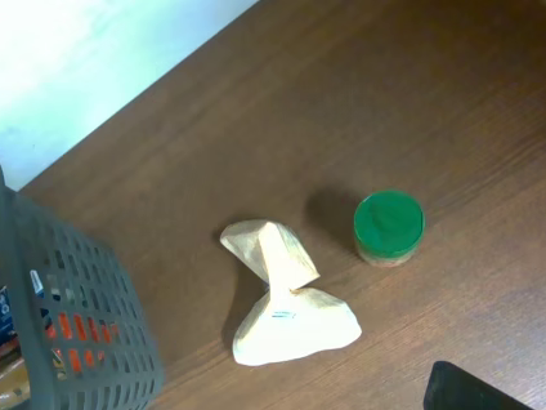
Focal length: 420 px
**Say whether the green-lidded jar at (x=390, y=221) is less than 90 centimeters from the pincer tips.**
yes

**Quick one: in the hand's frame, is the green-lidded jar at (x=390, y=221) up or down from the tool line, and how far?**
9.2 centimeters down

